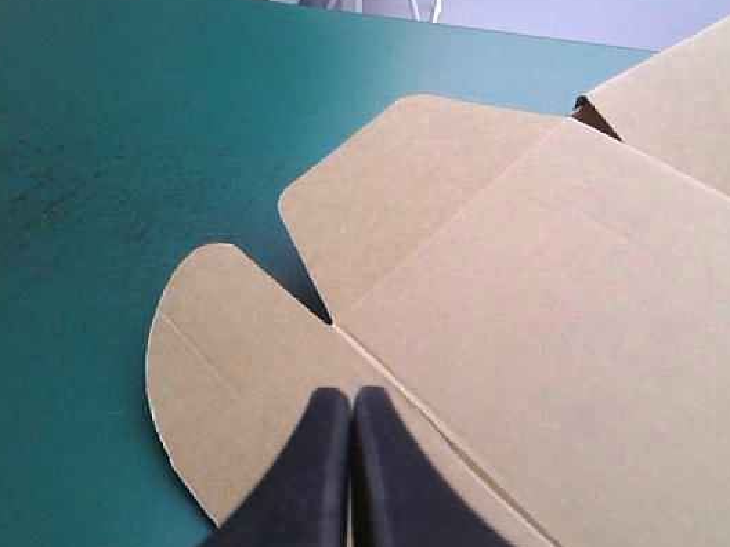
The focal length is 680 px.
distance from camera to the spot at [364, 288] - 0.36m.
larger camera distance the spot at [715, 388] or the spot at [338, 438] - The spot at [715, 388].
depth to the spot at [138, 409] - 0.34m.
Distance (the spot at [715, 388], the spot at [274, 542]) - 0.28m.
the spot at [696, 65]/the spot at [274, 542] farther from lens - The spot at [696, 65].
the spot at [512, 210] distance from viewpoint - 0.37m.
